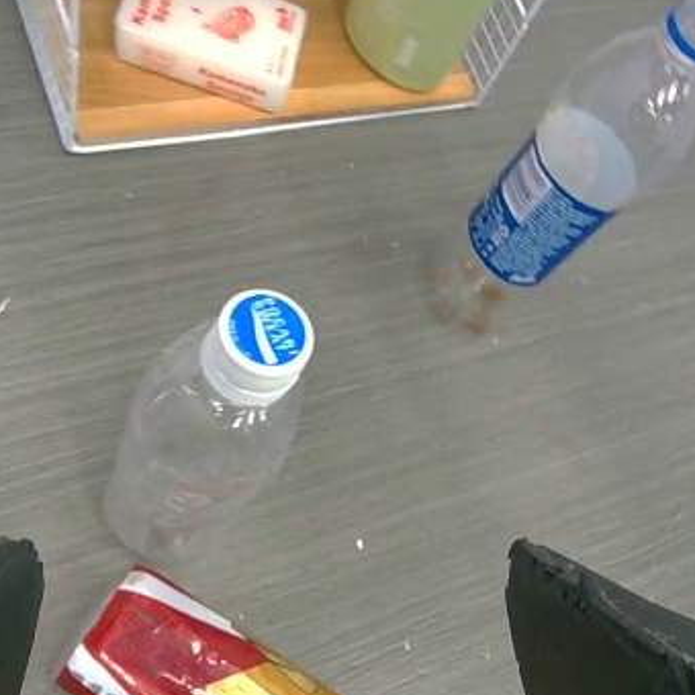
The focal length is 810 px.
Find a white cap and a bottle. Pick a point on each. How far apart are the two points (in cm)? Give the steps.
White cap: at (258, 346), depth: about 23.6 cm
Bottle: at (618, 127), depth: about 37.0 cm
Offset in the image plane: about 20.3 cm
Depth offset = 37.0 - 23.6 = 13.4 cm
Total distance = sqrt(offset in the image plane^2 + depth offset^2) = sqrt(20.3^2 + 13.4^2) = 24.3 cm
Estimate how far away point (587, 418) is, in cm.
52.6
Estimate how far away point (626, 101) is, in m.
0.359
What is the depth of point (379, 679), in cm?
43.4
